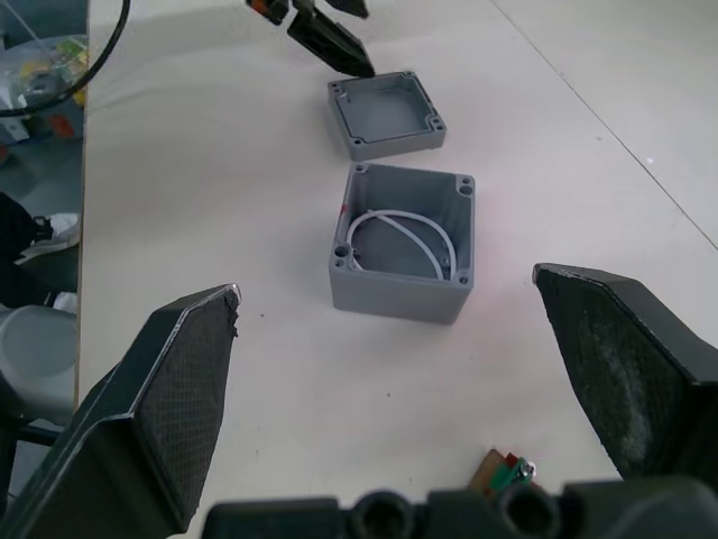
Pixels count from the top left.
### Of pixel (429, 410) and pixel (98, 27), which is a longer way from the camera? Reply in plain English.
Measured from the camera, the farther of pixel (429, 410) and pixel (98, 27) is pixel (98, 27).

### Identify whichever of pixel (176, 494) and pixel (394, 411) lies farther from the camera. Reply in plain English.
Between pixel (176, 494) and pixel (394, 411), the object deeper in the scene is pixel (394, 411).

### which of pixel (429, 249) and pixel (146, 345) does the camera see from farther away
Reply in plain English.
Comparing pixel (429, 249) with pixel (146, 345), the object at greater depth is pixel (429, 249).

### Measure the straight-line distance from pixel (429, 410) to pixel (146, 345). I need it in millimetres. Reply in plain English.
distance from pixel (429, 410) to pixel (146, 345) is roughly 171mm

